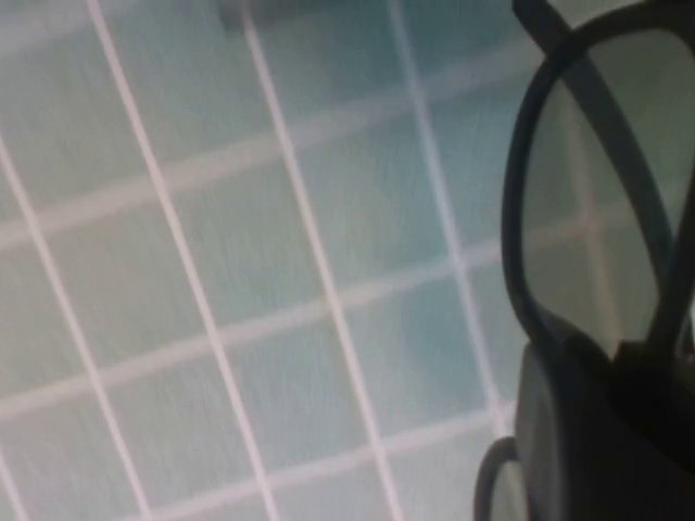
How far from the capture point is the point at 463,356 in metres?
0.21

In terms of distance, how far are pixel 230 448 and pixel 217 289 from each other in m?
0.05

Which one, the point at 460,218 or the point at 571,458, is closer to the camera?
the point at 571,458

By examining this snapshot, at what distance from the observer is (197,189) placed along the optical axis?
0.655 feet

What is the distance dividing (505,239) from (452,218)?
0.02 m

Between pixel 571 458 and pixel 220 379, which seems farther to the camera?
pixel 220 379

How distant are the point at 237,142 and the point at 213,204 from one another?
0.02 m

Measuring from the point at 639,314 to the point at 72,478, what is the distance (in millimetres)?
189

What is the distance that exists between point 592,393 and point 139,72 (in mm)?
155

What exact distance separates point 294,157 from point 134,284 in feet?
0.21

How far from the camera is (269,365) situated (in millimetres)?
211

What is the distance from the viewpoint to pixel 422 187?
0.654 ft

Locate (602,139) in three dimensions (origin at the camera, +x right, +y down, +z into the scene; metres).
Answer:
(0.078, -0.038, 0.195)

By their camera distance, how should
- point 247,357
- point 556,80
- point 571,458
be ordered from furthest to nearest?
point 247,357, point 556,80, point 571,458

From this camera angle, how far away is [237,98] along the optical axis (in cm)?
19.4

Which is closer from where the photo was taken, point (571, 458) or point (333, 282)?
point (571, 458)

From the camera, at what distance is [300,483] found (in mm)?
219

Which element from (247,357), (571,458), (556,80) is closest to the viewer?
(571,458)

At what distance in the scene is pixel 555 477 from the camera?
0.258 feet

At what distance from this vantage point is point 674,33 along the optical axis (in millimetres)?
183

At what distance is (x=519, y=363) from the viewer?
0.693 ft

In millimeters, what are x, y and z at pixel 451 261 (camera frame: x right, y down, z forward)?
(35, -2, 204)

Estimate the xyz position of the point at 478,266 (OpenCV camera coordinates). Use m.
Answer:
(0.044, 0.000, 0.205)
